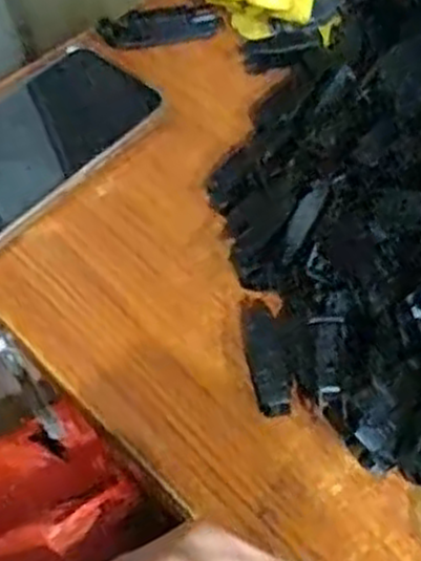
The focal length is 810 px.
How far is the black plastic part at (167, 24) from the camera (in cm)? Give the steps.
Edge pixels: (98, 33), (222, 20)
Real size ~ 7.8 cm
Size in pixels = sqrt((222 - 98)**2 + (33 - 20)**2) = 125 px
Distance from the camera = focal length * real size / size in pixels = 810 * 7.8 / 125 = 50.5 cm
